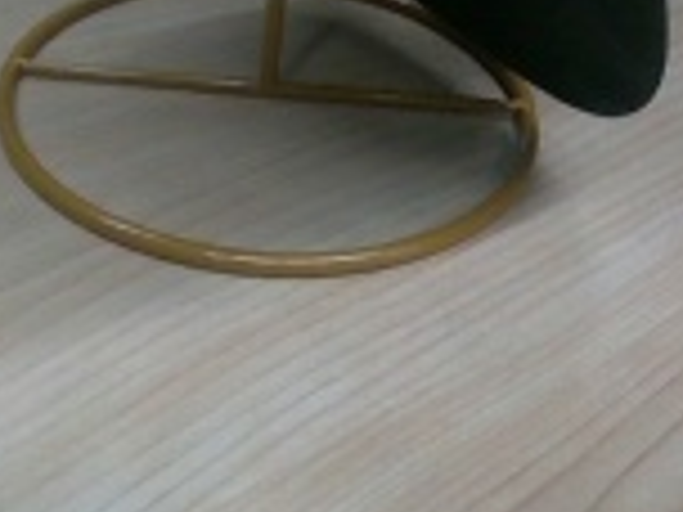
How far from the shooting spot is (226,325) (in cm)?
22.1

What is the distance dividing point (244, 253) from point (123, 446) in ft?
0.20

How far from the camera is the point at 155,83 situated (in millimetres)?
288

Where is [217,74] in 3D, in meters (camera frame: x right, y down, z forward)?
(-0.039, -0.057, 0.298)

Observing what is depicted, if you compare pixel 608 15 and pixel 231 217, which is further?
pixel 231 217

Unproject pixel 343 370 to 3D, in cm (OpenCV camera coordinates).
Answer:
(0.0, 2.5, 21.5)

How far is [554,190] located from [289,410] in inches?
4.34

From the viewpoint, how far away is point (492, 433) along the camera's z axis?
20.7 centimetres

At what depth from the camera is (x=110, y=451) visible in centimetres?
19.2

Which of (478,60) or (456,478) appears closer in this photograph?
(456,478)

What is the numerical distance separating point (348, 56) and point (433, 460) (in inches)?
6.26

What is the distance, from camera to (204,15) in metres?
0.33

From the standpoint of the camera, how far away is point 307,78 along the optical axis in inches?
11.92

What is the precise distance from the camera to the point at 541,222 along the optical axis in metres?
0.26

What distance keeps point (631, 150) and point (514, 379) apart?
10.6cm

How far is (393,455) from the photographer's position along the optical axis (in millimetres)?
200

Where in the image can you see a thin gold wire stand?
(267, 114)

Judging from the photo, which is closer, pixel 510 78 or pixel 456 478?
pixel 456 478
